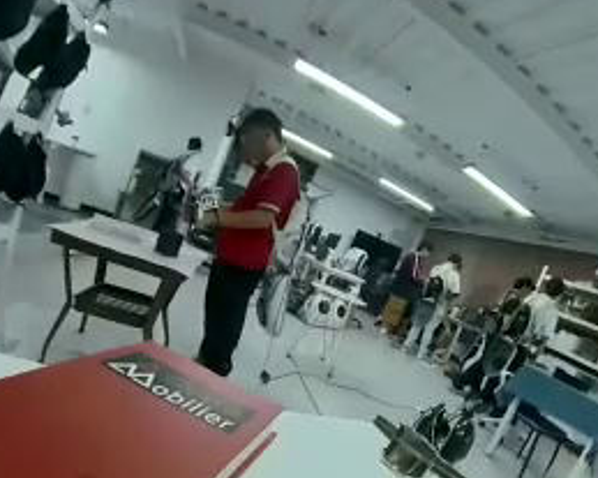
Question: Say whether pixel 91,301 sits closer to the lens than pixel 114,379 does. (yes/no)
Answer: no

Question: How much is the distance from pixel 114,379 to pixel 425,93? Round it.
Answer: 4.0 m

Question: If I'm looking through this camera, how far away is pixel 425,93? Round it.
Answer: 3.6 m

Question: how far between pixel 412,215 and pixel 107,312
Round it.
Answer: 4.6 m

Question: Which is further off, pixel 107,312 or pixel 225,467?
Answer: pixel 107,312

Question: Which one's further back, pixel 412,215 or pixel 91,391?
Answer: pixel 412,215

Question: Please give distance of pixel 91,391 from pixel 91,301. Round it.
Answer: 1.8 m

